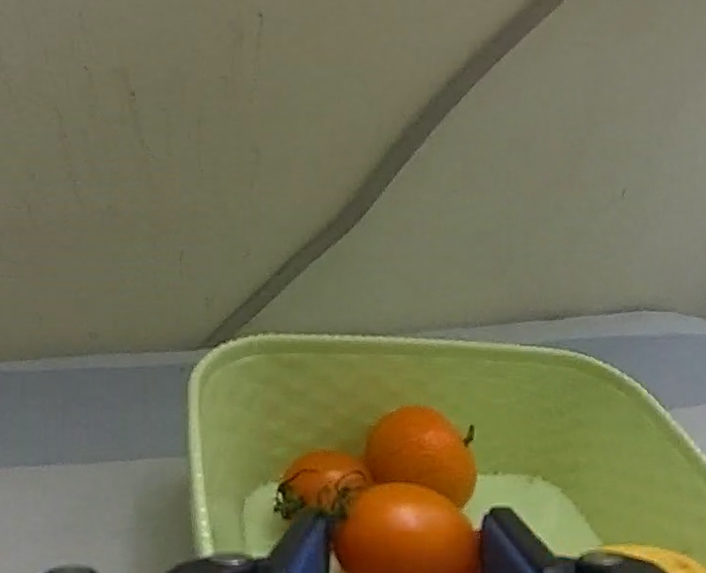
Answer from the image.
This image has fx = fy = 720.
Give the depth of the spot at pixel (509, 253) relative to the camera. 38.6 cm
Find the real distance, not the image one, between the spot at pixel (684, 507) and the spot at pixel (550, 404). 7.0 cm
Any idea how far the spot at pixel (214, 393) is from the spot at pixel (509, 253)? 21.4 cm
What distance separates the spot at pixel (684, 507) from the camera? 22.9 cm
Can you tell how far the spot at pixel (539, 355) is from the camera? 27.2 cm
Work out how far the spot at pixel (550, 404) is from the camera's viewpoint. 27.8 cm
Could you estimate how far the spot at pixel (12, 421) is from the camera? 25.5 cm
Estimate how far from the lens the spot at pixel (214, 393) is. 22.2 cm
